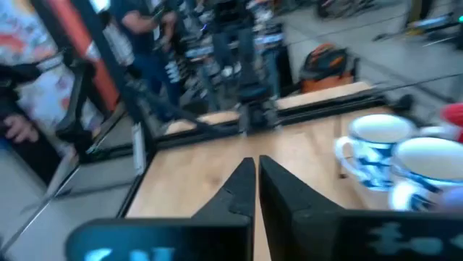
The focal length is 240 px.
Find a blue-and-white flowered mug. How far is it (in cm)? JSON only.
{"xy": [378, 130], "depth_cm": 35.8}
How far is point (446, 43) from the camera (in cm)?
314.4
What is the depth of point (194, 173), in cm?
62.8
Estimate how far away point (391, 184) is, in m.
0.38
